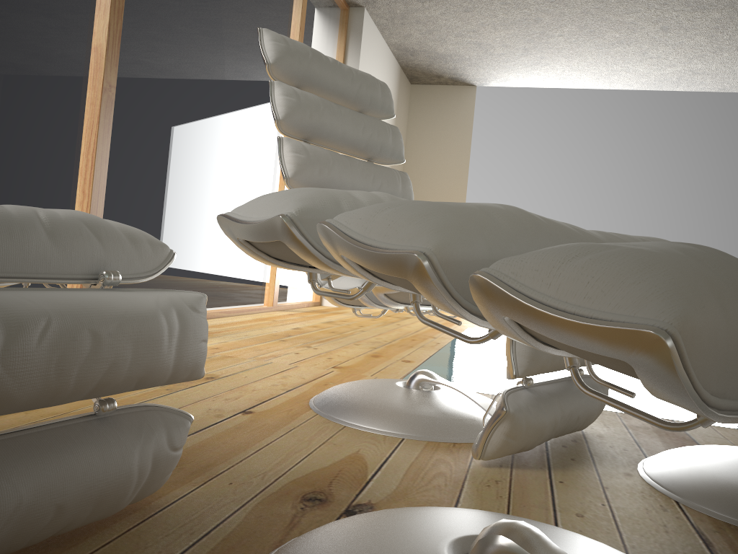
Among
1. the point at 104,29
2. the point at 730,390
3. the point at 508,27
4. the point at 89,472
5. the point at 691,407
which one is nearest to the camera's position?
the point at 691,407

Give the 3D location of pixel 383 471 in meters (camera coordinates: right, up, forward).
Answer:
(0.03, -0.38, 1.14)

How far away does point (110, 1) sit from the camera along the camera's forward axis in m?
2.41

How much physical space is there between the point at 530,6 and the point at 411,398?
4.20 m

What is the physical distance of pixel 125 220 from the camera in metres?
2.65

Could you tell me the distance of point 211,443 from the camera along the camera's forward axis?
1.20 m

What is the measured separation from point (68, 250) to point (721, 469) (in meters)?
1.16

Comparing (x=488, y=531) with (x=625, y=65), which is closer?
(x=488, y=531)

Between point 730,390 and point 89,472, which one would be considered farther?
point 89,472

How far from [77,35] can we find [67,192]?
0.56m

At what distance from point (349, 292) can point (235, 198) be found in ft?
9.99

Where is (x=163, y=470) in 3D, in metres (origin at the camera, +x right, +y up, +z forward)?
(-0.27, -0.28, 0.84)

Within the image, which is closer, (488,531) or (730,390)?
(730,390)

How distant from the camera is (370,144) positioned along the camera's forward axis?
6.26 ft

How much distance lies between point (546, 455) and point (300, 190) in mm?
999

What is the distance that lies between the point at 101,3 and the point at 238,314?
1.87 metres

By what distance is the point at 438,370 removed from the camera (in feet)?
7.76

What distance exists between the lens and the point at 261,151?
3874 mm

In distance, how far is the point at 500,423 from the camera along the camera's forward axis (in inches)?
47.0

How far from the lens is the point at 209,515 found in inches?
34.5

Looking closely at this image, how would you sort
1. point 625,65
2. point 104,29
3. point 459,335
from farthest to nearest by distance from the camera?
point 625,65 → point 104,29 → point 459,335

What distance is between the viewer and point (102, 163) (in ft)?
8.03

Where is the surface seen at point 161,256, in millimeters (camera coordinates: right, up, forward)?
(-295, 2, 910)
